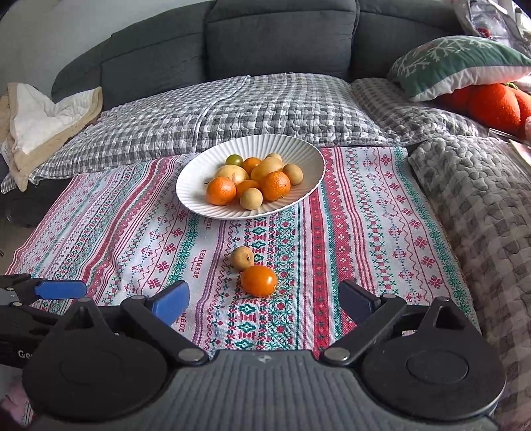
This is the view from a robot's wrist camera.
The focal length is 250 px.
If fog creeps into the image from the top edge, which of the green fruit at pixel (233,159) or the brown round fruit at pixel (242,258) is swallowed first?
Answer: the green fruit
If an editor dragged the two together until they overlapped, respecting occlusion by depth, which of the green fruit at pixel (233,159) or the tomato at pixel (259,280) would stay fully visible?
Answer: the tomato
